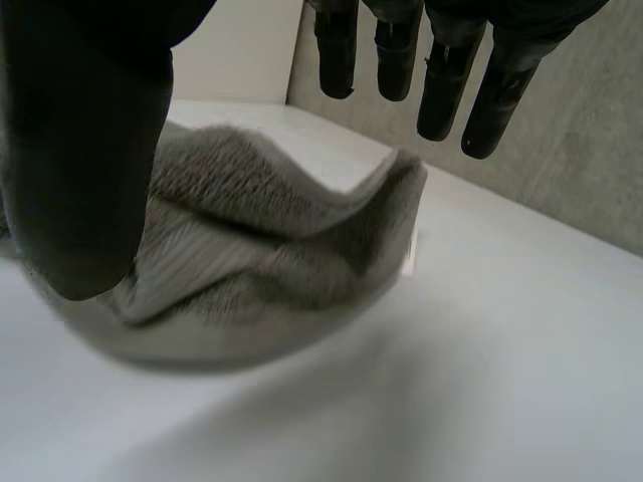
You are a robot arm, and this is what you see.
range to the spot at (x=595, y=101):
52.4 centimeters.
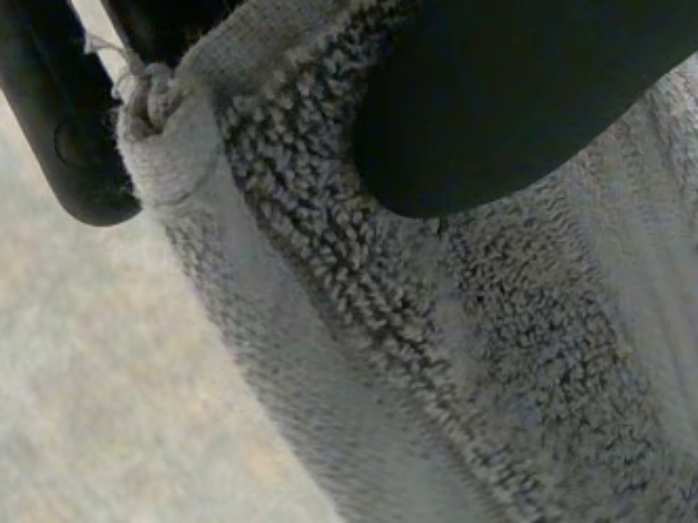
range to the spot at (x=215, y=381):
67.4 centimeters.
